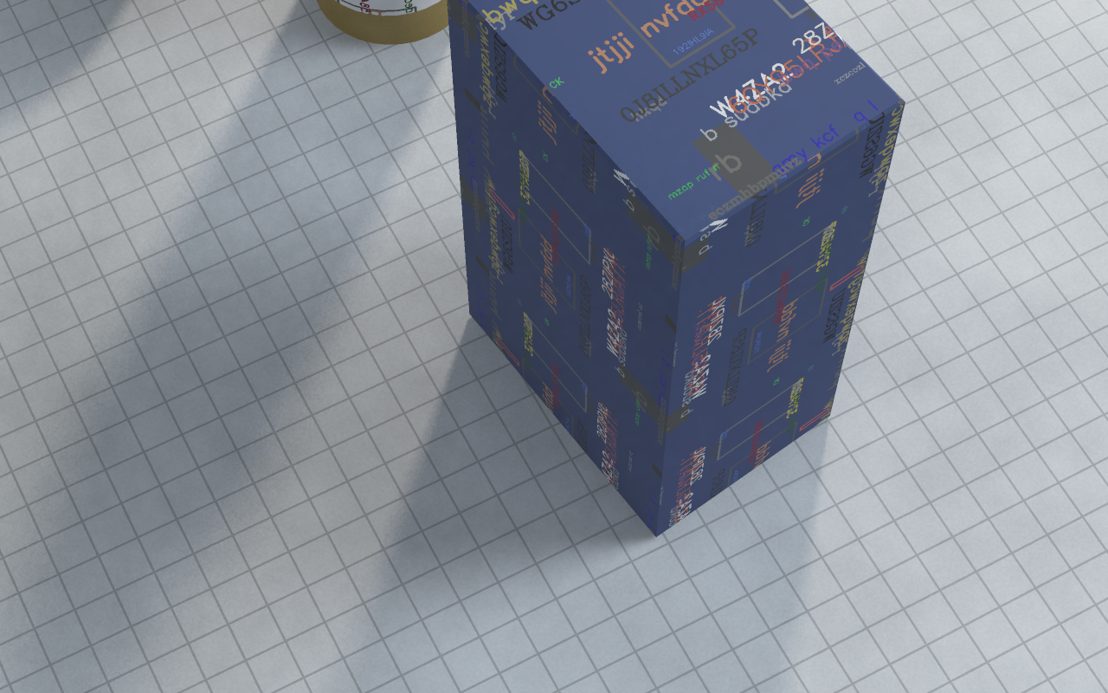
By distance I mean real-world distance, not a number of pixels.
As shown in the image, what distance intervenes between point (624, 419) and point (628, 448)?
1.4cm

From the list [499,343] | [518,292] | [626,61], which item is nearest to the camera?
[626,61]

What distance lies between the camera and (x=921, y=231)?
0.66 metres

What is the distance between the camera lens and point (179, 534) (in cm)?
61.3

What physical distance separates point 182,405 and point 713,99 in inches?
8.34

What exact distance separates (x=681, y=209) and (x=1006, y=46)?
0.821 feet

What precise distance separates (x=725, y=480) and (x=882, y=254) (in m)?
0.09

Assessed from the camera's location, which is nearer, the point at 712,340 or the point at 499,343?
the point at 712,340

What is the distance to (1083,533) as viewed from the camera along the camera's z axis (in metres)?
0.61

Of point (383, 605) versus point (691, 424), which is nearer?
point (691, 424)

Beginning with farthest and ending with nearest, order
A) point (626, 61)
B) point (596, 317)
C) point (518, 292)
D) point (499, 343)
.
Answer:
point (499, 343) > point (518, 292) > point (596, 317) > point (626, 61)

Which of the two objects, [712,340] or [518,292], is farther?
[518,292]

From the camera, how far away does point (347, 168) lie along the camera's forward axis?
0.67m

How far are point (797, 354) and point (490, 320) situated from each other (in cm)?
10.0

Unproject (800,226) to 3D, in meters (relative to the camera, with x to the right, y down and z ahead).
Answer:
(0.057, -0.028, 0.508)

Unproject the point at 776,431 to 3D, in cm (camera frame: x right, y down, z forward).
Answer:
(6.1, 2.4, 60.9)

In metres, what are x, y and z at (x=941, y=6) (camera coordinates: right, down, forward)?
(0.123, -0.107, 0.699)

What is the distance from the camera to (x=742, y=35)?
19.69 inches

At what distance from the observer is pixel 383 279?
25.65 inches

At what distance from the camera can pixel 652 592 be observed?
1.982ft

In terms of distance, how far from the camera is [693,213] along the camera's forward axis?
1.566 feet

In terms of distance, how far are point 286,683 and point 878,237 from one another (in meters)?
0.22

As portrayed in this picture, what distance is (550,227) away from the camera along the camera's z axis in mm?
542
